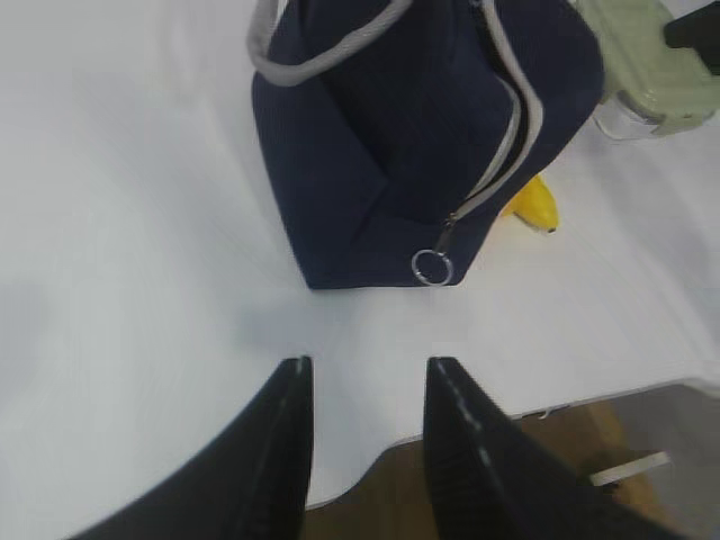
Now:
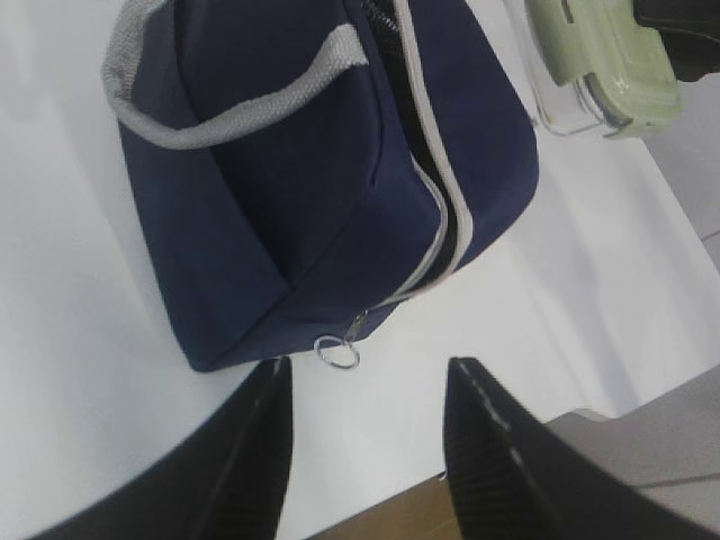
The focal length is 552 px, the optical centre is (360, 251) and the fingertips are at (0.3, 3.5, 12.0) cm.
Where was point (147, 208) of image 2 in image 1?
[272, 145]
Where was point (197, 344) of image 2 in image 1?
[312, 255]
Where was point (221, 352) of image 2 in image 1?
[332, 263]
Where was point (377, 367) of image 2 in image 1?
[479, 298]
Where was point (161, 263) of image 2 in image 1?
[280, 186]
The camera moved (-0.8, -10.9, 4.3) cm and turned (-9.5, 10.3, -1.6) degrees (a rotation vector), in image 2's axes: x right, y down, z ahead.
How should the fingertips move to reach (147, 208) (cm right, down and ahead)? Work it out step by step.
Match in image 1: (272, 145)
Lens distortion: small
With the camera's turn undone = (272, 145) rotated by (9.5, -10.3, 1.6) degrees = (163, 34)
Shift in y = 34 - 208 = -174 px
Pixels from centre = 34 - 251 = -217 px
Depth = (focal length * move down - pixels from centre * move ahead) / shift = (552 * (-10.9) - (-217) * 4.3) / (-174) = (-6016.8 - (-933.1)) / (-174) = -5083.7 / (-174) = 29.2 cm
Right of the camera = (x - centre x) * depth / focal length = (147 - 360) * 29.2 / 552 = -11.3 cm
Down from the camera = (y - centre y) * depth / focal length = (208 - 251) * 29.2 / 552 = -2.3 cm
From the fingertips = (right, down, depth) - fingertips = (-11.3, -2.3, 29.2) - (0.3, 3.5, 12.0) = (-11.6, -5.8, 17.2) cm
Is that point where the fingertips would close? no
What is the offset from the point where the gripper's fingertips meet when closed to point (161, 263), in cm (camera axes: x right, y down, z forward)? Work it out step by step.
Match in image 1: (280, 186)
Lens distortion: small
With the camera's turn undone = (280, 186) rotated by (9.5, -10.3, 1.6) degrees = (173, 81)
Shift in y = 81 - 263 = -182 px
Pixels from centre = 81 - 251 = -170 px
Depth = (focal length * move down - pixels from centre * move ahead) / shift = (552 * (-10.9) - (-170) * 4.3) / (-182) = (-6016.8 - (-731)) / (-182) = -5285.8 / (-182) = 29.0 cm
Right of the camera = (x - centre x) * depth / focal length = (161 - 360) * 29.0 / 552 = -10.5 cm
Down from the camera = (y - centre y) * depth / focal length = (263 - 251) * 29.0 / 552 = 0.6 cm
From the fingertips = (right, down, depth) - fingertips = (-10.5, 0.6, 29.0) - (0.3, 3.5, 12.0) = (-10.8, -2.9, 17.0) cm
Is that point where the fingertips would close? no
